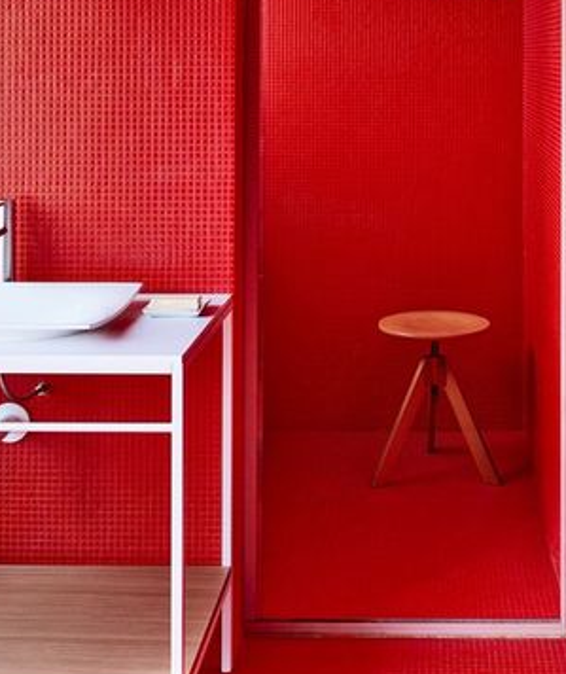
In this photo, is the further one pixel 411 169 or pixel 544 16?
pixel 411 169

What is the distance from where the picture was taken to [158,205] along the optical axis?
3567 mm

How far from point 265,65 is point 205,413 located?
2.26m

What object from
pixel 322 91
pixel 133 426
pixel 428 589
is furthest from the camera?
pixel 322 91

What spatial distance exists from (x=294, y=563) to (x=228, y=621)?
762mm

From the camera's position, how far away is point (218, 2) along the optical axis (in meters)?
3.51

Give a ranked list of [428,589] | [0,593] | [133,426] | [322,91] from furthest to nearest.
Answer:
1. [322,91]
2. [428,589]
3. [0,593]
4. [133,426]

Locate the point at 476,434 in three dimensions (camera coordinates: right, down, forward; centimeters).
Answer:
(68, 34, 503)

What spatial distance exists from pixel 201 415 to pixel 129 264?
0.43 m

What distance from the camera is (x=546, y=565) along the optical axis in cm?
429

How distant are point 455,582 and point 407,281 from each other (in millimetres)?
1700

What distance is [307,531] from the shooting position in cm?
458

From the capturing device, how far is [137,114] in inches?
140

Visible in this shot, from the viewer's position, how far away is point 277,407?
219 inches

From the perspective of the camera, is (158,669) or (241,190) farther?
(241,190)

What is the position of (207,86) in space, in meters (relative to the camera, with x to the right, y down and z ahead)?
(-0.19, -0.64, 3.54)

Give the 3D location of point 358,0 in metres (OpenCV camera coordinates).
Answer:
(0.29, -1.30, 5.40)

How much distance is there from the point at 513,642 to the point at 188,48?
177 cm

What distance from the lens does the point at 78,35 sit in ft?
11.6

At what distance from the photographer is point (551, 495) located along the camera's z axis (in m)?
4.21

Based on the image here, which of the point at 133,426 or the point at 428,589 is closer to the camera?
the point at 133,426

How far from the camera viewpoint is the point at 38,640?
3009 mm

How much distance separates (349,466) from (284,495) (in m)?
0.39
